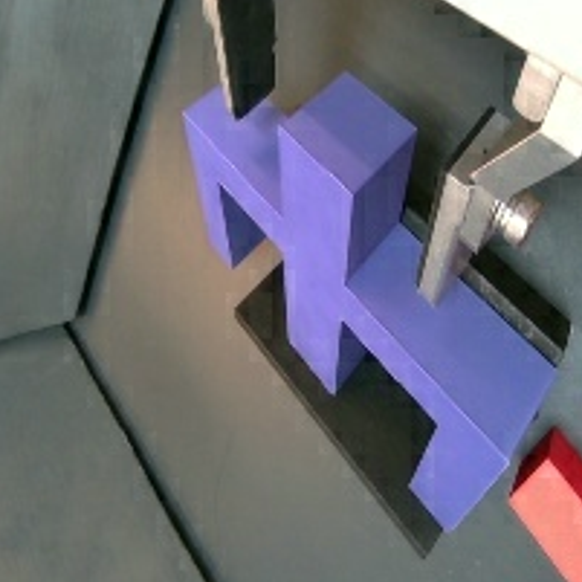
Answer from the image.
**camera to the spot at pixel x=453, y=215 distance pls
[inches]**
Approximately 4.5in

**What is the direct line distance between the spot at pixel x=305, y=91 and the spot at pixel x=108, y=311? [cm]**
Approximately 20.8cm

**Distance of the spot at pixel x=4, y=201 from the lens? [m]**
Approximately 0.324m

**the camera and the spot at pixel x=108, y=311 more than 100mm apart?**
Yes

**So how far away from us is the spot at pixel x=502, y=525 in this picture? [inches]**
Approximately 7.8in

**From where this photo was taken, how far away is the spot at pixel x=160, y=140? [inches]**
Approximately 12.0in

